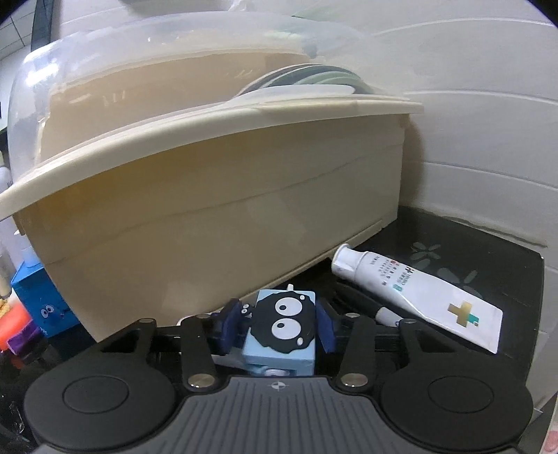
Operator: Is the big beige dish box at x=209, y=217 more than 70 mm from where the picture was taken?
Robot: yes
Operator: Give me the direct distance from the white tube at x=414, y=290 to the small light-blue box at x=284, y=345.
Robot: around 122 mm
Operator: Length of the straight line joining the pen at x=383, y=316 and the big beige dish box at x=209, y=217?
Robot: around 142 mm
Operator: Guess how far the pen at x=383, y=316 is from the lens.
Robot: around 177 mm
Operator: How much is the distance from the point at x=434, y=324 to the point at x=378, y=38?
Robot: around 369 mm
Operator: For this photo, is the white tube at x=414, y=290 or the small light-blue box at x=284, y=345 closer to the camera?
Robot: the small light-blue box
